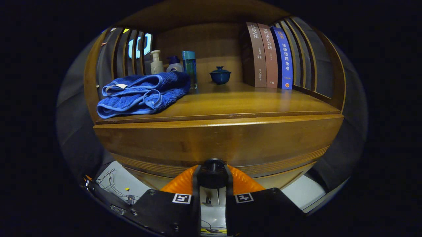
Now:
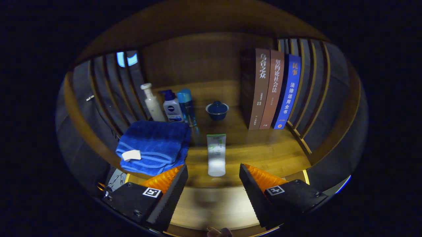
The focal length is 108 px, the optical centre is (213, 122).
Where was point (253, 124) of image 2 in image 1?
[258, 79]
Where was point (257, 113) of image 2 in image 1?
[260, 66]
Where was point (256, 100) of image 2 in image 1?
[255, 55]
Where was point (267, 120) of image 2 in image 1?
[272, 76]
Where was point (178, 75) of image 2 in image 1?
hidden
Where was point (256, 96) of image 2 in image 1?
[254, 50]
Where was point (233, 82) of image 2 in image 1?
[234, 58]
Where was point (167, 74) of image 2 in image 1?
[175, 53]
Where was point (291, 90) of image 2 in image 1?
[285, 49]
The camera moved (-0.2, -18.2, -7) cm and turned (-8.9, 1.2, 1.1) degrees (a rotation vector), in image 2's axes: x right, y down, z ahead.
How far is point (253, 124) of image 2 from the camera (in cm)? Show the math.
In image 1: (258, 79)
Lens distortion: too large to triangulate
Estimated depth ≈ 30.7 cm
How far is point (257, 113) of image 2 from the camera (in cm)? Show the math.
In image 1: (260, 66)
Lens distortion: too large to triangulate
Estimated depth ≈ 27.9 cm
